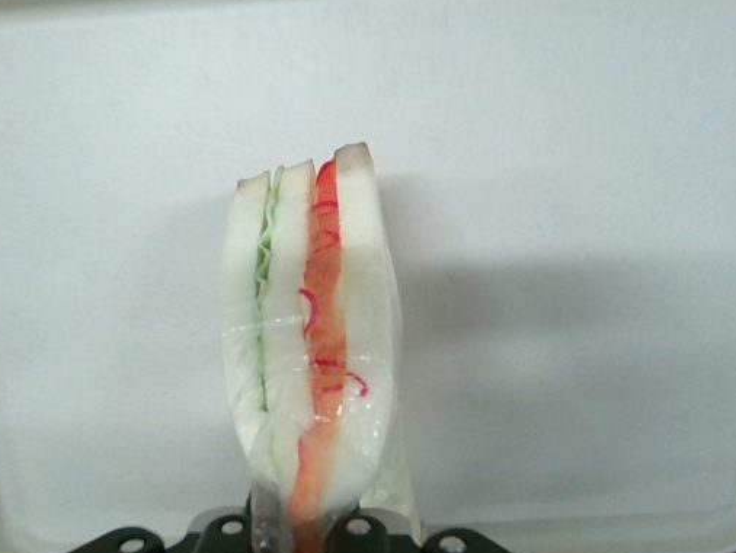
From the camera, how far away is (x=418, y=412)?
26.0cm

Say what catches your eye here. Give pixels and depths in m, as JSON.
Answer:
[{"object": "sandwich", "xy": [313, 339], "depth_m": 0.141}, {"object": "cream tray", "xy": [584, 208], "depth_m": 0.244}]

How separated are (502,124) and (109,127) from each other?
0.17 metres

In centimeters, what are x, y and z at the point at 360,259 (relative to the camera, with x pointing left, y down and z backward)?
(0.2, -0.4, -15.2)

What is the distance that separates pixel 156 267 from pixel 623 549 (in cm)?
26.1

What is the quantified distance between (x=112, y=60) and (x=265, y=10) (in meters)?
0.07

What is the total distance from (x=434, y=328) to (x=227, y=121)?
12.5cm

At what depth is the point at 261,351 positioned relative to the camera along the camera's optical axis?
0.14m

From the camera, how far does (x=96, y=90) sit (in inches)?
9.25

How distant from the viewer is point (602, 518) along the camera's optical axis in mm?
270

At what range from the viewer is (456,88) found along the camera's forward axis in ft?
0.77

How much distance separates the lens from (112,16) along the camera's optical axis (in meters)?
0.23

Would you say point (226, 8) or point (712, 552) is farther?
point (712, 552)

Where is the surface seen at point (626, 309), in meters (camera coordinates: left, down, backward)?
(-0.115, 0.015, -0.252)

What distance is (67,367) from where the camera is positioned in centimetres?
25.6

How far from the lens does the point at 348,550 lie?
0.349 ft

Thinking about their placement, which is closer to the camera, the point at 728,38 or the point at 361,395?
the point at 361,395

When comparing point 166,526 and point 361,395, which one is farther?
point 166,526
